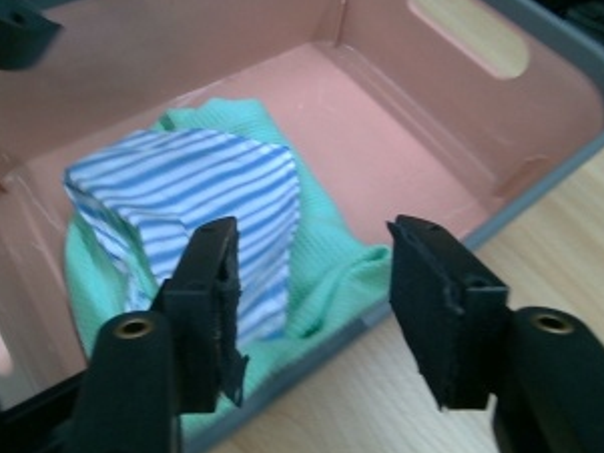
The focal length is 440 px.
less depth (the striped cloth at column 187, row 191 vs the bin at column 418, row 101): The striped cloth
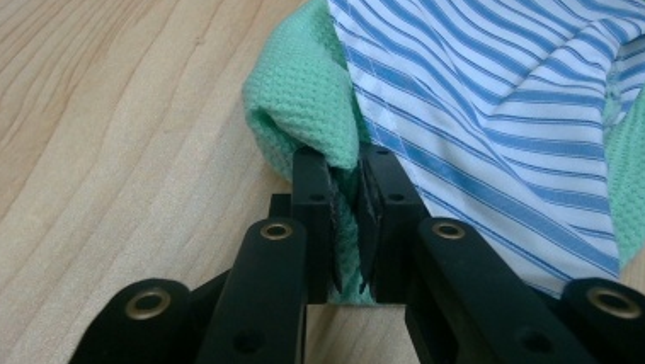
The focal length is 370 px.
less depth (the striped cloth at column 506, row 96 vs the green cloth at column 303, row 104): The green cloth
